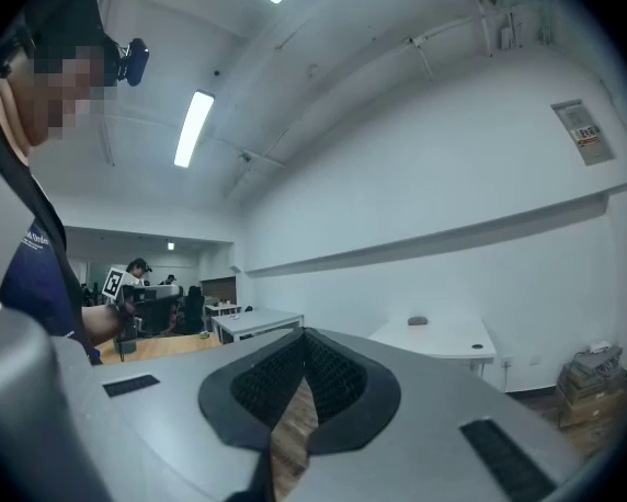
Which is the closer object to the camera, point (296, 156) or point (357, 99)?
point (357, 99)

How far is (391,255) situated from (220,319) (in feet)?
7.947

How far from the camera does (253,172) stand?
2.818 m

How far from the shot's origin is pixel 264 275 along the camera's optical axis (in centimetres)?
323.6

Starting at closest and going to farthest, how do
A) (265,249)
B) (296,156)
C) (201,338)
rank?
(201,338), (296,156), (265,249)

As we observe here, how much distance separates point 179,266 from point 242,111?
6479 millimetres

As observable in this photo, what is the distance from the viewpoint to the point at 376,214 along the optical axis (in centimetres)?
156.4

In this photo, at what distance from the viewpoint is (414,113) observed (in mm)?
1248

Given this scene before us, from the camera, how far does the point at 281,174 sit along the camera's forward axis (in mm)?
2759

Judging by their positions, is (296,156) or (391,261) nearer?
(391,261)

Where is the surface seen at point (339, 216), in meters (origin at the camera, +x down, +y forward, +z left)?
(-0.396, 1.867, -0.297)

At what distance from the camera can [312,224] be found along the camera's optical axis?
2.156m

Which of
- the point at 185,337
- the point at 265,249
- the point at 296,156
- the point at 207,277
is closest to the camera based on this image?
the point at 185,337

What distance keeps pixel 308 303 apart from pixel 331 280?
556 mm

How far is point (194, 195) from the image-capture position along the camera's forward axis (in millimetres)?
3042

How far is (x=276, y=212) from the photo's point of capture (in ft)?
9.064

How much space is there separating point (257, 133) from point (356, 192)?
1.858m

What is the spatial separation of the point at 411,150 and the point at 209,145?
288.7 cm

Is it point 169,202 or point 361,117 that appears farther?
point 169,202

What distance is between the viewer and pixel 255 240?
3242mm

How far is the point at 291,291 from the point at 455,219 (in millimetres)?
2340

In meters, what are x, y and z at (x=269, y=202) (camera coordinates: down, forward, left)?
(-0.920, 2.972, 0.831)

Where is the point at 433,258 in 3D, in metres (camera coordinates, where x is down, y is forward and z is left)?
(0.066, 1.329, -1.092)
